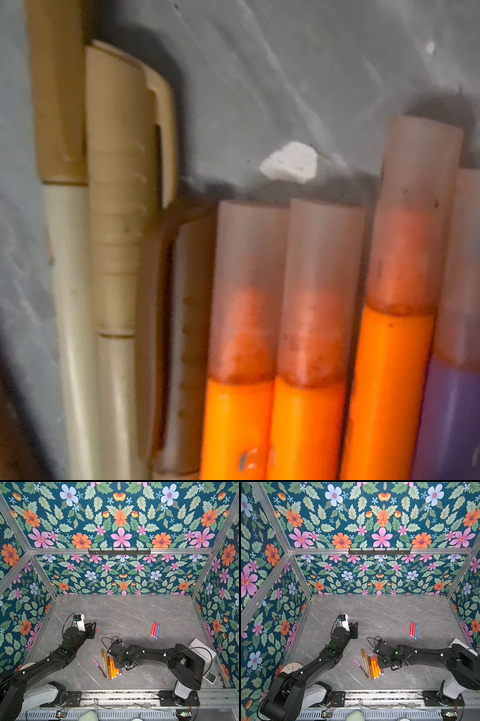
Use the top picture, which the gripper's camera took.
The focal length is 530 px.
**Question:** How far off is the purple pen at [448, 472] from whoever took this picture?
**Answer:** Approximately 0.096 m.

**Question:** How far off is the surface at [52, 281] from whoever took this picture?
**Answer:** Approximately 0.144 m.

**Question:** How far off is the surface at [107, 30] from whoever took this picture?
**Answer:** Approximately 0.143 m.

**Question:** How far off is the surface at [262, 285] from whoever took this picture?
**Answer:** Approximately 0.115 m.

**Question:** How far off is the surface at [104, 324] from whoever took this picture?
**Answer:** Approximately 0.135 m.

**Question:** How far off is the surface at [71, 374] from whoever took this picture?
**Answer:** Approximately 0.143 m.

